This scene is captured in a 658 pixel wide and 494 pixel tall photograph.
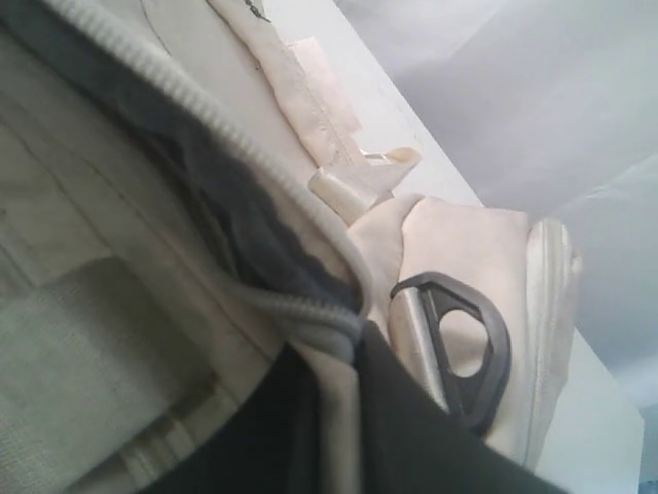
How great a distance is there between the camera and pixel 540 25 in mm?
610

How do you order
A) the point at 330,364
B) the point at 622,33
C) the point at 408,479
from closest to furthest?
the point at 408,479
the point at 330,364
the point at 622,33

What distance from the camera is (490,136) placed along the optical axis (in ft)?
2.241

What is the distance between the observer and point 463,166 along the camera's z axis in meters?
0.718

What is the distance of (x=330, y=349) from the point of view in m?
0.101

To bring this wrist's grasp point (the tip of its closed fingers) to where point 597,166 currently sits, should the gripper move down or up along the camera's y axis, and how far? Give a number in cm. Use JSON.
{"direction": "up", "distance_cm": 10.5}

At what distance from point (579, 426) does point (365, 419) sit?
59.4 cm

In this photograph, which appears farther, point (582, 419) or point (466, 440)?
point (582, 419)

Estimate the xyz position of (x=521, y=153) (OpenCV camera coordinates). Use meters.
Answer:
(0.255, -0.093, 0.669)

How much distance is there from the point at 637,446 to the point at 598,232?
272 millimetres

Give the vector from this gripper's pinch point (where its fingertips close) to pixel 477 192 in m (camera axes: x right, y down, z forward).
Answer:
(0.210, -0.078, 0.598)

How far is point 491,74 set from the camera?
0.658 m

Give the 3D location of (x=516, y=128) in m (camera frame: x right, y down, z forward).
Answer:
(0.245, -0.125, 0.663)

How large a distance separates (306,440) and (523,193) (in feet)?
2.201

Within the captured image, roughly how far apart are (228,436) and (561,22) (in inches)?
25.78

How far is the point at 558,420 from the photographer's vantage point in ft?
1.798

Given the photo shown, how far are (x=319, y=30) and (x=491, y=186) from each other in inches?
12.31

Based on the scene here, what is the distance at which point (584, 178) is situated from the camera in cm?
64.0

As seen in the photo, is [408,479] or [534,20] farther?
[534,20]

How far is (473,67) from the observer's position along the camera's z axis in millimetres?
667

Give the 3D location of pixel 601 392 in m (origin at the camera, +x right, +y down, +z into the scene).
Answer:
(0.346, 0.212, 0.645)

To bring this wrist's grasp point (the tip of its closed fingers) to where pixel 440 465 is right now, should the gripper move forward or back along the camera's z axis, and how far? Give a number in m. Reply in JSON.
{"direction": "back", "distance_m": 0.056}

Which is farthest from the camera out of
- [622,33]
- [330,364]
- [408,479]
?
[622,33]

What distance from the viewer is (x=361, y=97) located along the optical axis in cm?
60.8

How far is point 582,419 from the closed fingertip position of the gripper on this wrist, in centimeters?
57.5

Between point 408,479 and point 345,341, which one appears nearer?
point 408,479

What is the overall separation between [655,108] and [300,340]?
2.039 ft
